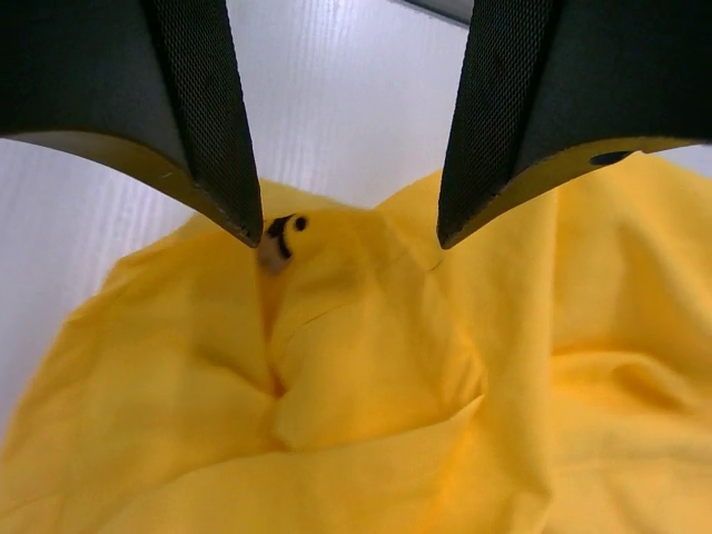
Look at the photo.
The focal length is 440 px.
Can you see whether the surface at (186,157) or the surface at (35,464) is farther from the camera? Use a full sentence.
Given the surface at (186,157) and the surface at (35,464), the farther one from the lens is the surface at (35,464).

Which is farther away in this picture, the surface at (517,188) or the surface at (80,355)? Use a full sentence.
Of the surface at (517,188) and the surface at (80,355), the one with the larger depth is the surface at (80,355).

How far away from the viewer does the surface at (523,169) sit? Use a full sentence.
The depth at the surface at (523,169) is 83 mm.

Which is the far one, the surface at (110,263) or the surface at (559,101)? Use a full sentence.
In this photo, of the surface at (110,263) and the surface at (559,101), the more distant one is the surface at (110,263).

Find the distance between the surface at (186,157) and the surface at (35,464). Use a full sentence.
Taking depth into account, the surface at (186,157) and the surface at (35,464) are 179 mm apart.

